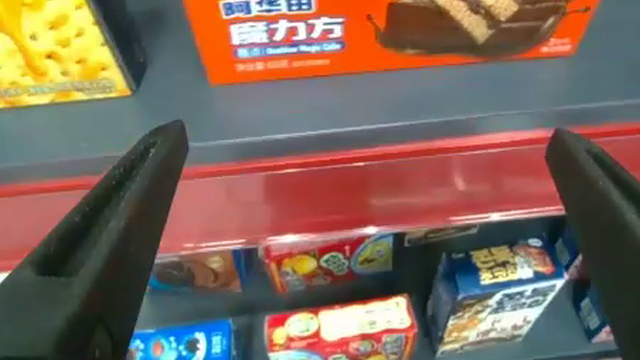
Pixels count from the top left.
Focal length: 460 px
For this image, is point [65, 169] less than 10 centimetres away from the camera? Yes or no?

no

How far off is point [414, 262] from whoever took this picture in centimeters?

58.0

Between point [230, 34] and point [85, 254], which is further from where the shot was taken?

point [230, 34]

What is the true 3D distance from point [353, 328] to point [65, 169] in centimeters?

32.2

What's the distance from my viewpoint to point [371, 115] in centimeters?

23.6

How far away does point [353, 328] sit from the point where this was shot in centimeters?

46.5

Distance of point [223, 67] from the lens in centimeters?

24.8

